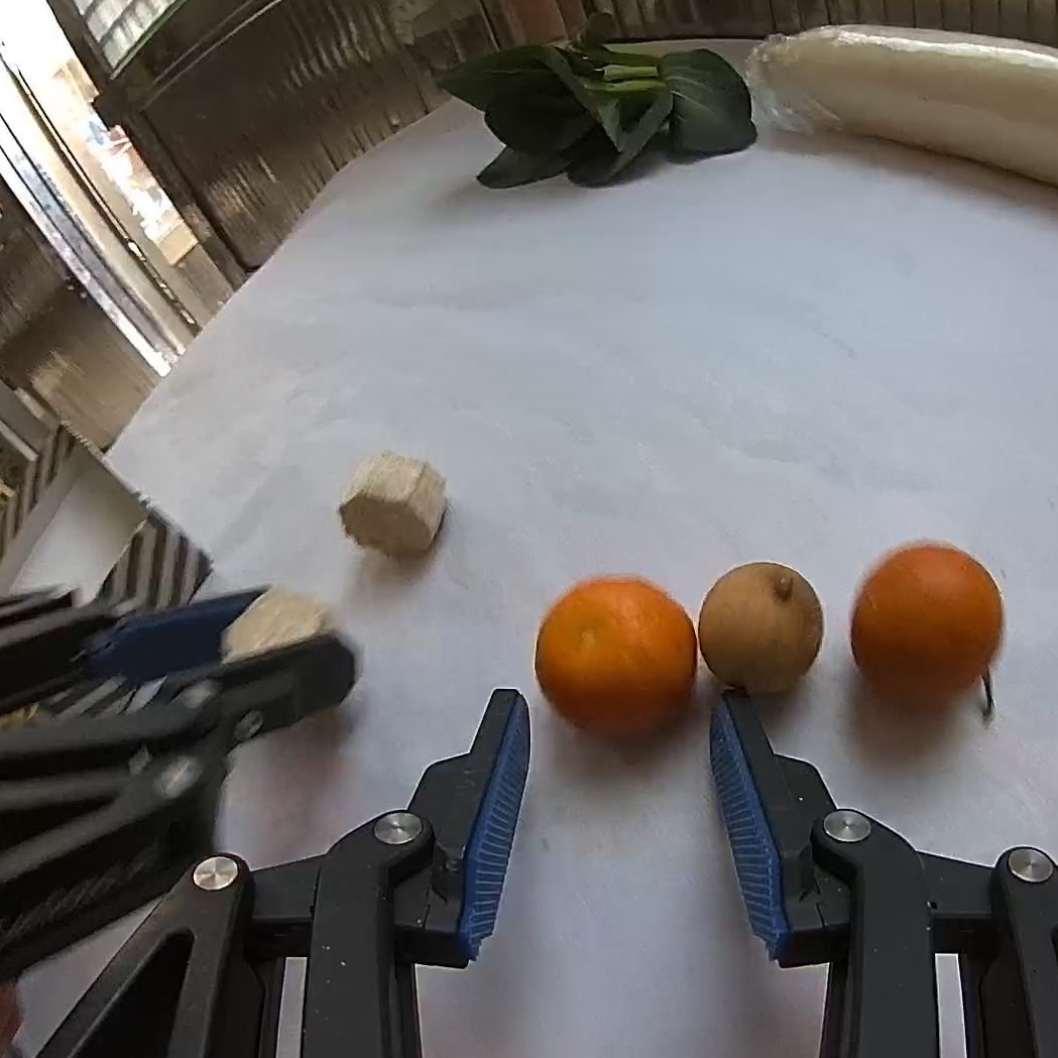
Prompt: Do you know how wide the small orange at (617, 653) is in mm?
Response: 32

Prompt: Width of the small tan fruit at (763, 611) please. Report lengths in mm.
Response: 24

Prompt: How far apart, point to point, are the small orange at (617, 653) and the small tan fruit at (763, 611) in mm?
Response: 28

